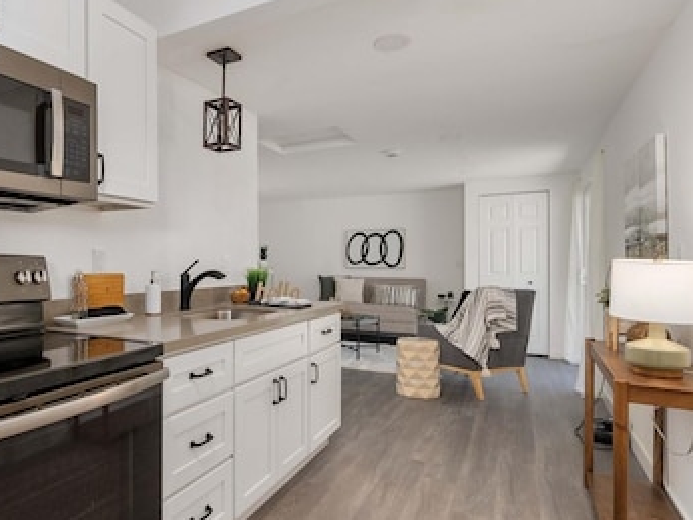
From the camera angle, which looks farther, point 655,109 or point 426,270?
point 426,270

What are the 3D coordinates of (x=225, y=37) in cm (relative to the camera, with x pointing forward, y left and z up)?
(244, 63, 111)

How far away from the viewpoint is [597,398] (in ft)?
15.6

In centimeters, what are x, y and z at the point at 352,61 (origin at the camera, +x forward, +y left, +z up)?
(301, 1, 115)

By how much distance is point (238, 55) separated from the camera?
268 cm

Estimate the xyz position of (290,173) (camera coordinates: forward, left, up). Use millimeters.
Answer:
(6483, 807, 1114)

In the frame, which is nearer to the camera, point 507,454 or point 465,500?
point 465,500

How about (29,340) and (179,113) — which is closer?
(29,340)

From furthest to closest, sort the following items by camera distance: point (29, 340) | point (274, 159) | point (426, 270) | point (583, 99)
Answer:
1. point (426, 270)
2. point (274, 159)
3. point (583, 99)
4. point (29, 340)

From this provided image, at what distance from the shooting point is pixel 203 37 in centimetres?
233

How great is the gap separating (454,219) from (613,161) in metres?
3.96

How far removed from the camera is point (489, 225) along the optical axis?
24.1ft

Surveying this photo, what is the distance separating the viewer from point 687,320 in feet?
6.73

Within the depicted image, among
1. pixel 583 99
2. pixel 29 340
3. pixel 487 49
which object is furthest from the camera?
pixel 583 99

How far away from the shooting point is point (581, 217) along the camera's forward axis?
6335mm

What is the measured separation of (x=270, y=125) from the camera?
4.25 metres

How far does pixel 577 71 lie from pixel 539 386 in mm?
3053

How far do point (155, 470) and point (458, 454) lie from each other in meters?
2.32

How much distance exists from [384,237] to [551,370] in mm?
3366

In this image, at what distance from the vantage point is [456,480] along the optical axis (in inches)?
113

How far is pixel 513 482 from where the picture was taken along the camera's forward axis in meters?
2.92

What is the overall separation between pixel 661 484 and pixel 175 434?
251cm

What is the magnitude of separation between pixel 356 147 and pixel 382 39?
2.45m
